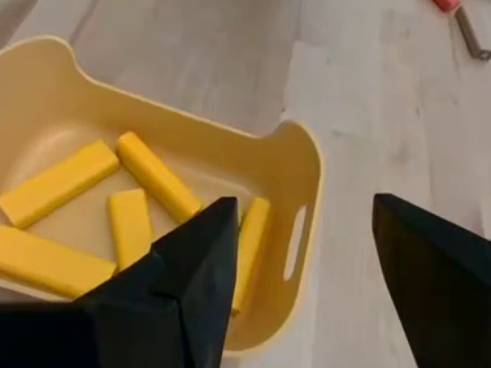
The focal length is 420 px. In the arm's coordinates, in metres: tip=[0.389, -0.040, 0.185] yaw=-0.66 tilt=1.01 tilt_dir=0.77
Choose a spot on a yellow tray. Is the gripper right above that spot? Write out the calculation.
Yellow tray: at (30, 109)
Where the gripper would land: (212, 346)
Gap right in the picture ~ -0.136 m
Gap up in the picture ~ 0.128 m
Picture right, in the arm's axes = (cos(yaw), sin(yaw)) = (cos(-0.66), sin(-0.66)) = (0.790, -0.613)
Picture up, in the arm's axes = (-sin(yaw), cos(yaw)) = (0.613, 0.790)
Move = gap right * picture right + gap up * picture up = -0.136 * (0.790, -0.613) + 0.128 * (0.613, 0.790) = (-0.029, 0.184) m
New position = tip + move = (0.389, -0.040) + (-0.029, 0.184) = (0.360, 0.144) m
Length of the move = sqrt((-0.029)**2 + 0.184**2) = 0.186 m
Lined up (within 0.02 m)? 0.186 >= 0.02, so no
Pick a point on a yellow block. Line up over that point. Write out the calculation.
Yellow block: at (64, 181)
Where the gripper would land: (212, 346)
Gap right in the picture ~ -0.106 m
Gap up in the picture ~ 0.087 m
Picture right, in the arm's axes = (cos(yaw), sin(yaw)) = (cos(-0.66), sin(-0.66)) = (0.790, -0.613)
Picture up, in the arm's axes = (-sin(yaw), cos(yaw)) = (0.613, 0.790)
Move = gap right * picture right + gap up * picture up = -0.106 * (0.790, -0.613) + 0.087 * (0.613, 0.790) = (-0.030, 0.134) m
New position = tip + move = (0.389, -0.040) + (-0.030, 0.134) = (0.359, 0.094) m
Length of the move = sqrt((-0.030)**2 + 0.134**2) = 0.137 m
Lined up already (within 0.02 m)? 0.137 >= 0.02, so no
